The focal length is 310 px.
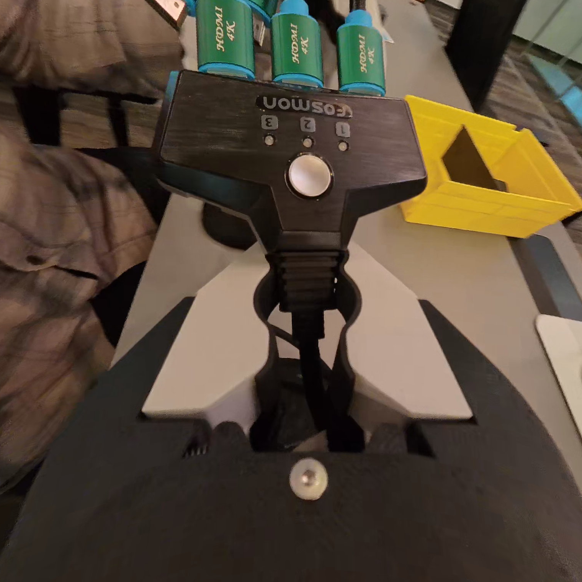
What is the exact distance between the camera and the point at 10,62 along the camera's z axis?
1.008 ft

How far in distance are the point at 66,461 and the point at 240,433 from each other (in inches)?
1.20

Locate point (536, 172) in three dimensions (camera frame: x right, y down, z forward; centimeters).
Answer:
(46.3, -22.3, 53.6)

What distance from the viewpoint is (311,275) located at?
0.107 m

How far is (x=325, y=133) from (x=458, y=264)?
45.8cm

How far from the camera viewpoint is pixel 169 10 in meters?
0.108

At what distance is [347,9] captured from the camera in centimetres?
13.7

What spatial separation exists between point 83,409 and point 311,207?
80 mm

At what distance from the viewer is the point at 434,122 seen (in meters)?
0.530

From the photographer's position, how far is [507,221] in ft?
1.630

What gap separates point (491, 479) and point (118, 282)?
1.289ft

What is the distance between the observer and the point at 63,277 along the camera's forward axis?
293mm

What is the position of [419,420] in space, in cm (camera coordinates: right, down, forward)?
(2.6, 2.6, 6.3)

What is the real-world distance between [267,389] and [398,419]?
1.15 inches

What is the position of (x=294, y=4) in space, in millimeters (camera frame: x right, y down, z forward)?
(2, -109, 109)

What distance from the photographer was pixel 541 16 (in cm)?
360.0

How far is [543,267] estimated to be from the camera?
0.533m
